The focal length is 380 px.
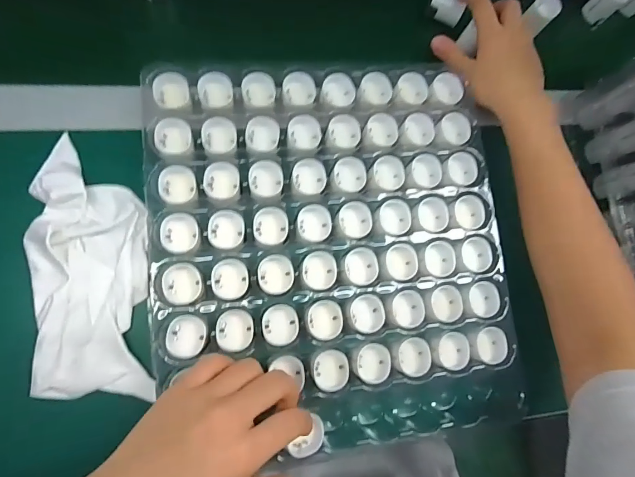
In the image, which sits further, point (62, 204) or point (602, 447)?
point (62, 204)

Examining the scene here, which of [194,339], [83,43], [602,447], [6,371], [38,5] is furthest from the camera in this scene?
[83,43]

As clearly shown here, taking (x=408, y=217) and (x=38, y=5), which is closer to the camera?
(x=408, y=217)

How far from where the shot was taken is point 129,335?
306 millimetres

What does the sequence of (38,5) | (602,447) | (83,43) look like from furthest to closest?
(83,43) > (38,5) > (602,447)

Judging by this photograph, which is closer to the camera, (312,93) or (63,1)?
(312,93)

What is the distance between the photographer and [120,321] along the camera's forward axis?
30.6 centimetres

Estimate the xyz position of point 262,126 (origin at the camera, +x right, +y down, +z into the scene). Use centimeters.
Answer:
(-4.7, -9.6, 32.5)

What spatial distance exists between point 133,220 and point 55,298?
0.084 m

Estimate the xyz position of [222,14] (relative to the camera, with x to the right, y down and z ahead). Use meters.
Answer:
(-0.155, -0.366, 0.628)

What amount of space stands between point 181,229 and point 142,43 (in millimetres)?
429

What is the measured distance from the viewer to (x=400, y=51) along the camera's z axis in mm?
612

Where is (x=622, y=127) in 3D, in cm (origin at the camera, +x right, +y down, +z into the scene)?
(29.4, -10.6, 36.3)

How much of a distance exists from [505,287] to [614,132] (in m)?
0.200

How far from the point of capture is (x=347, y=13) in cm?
62.7

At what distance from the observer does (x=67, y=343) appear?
0.977ft

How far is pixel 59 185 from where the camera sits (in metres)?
0.303

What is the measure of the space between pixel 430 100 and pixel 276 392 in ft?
0.970

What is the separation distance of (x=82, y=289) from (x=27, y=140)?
6.49 inches

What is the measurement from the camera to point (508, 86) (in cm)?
35.1

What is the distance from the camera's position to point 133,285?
1.033ft

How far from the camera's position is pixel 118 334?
0.302m

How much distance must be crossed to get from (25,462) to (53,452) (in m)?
0.022
